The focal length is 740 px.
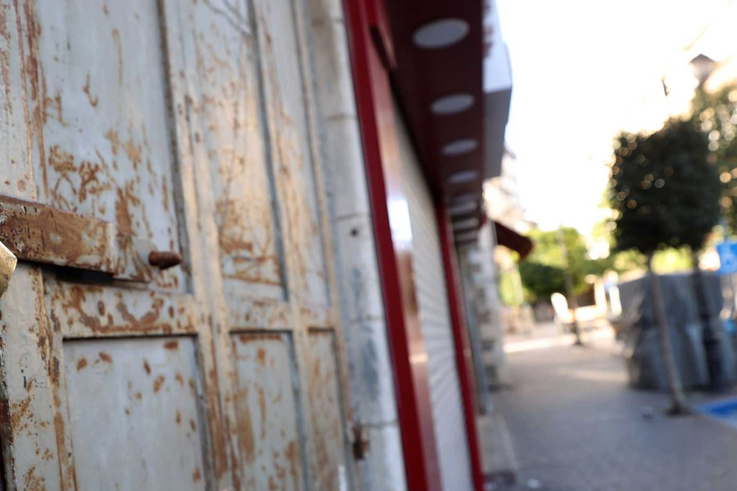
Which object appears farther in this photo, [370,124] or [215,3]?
[370,124]

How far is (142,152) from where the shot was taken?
3.93 feet

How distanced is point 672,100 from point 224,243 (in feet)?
41.6

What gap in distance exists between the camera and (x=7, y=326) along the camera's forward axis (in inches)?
28.9

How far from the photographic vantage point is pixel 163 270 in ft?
3.83

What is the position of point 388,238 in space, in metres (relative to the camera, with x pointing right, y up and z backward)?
(0.07, 0.02, -2.93)

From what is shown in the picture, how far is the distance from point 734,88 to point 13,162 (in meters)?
17.4

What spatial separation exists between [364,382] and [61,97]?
183cm

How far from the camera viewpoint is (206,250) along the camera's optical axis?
140 centimetres

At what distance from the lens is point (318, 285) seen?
7.77ft

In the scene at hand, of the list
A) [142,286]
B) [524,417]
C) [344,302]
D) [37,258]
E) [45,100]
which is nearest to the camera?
[37,258]

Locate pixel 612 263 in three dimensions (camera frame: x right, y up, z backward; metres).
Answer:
(12.13, -0.98, -38.29)

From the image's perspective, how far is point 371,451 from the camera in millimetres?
2526

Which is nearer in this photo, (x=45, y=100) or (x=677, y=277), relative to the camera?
(x=45, y=100)

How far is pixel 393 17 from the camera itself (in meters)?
4.92

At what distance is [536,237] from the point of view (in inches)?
2078

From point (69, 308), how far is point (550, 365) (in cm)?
2191

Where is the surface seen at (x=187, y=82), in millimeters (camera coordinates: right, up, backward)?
(-358, 318, -1439)

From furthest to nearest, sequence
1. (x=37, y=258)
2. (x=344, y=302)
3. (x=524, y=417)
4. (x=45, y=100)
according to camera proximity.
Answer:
(x=524, y=417) > (x=344, y=302) > (x=45, y=100) > (x=37, y=258)

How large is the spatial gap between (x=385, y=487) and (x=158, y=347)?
157cm

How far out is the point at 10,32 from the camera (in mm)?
858

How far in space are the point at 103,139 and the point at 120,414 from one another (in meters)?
0.40

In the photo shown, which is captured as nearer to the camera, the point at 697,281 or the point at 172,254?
the point at 172,254
